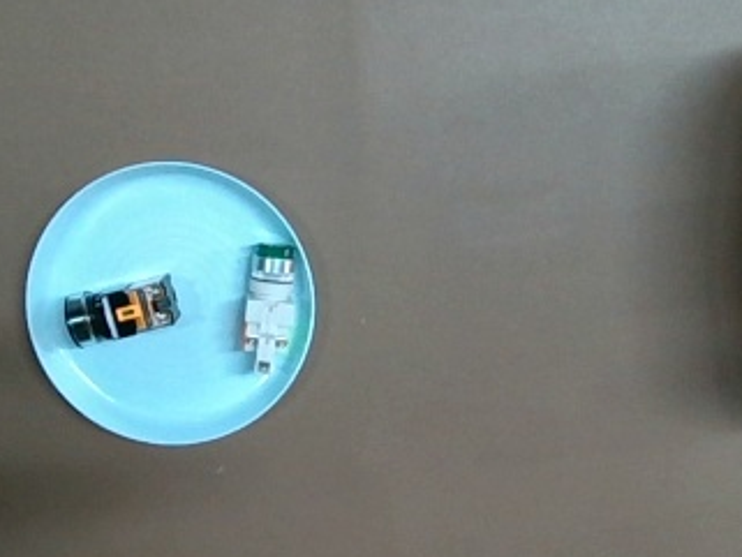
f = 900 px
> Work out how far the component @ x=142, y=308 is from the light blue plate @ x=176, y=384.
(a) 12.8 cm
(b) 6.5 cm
(b)
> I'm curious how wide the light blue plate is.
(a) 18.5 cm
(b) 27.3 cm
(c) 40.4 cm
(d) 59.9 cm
(a)
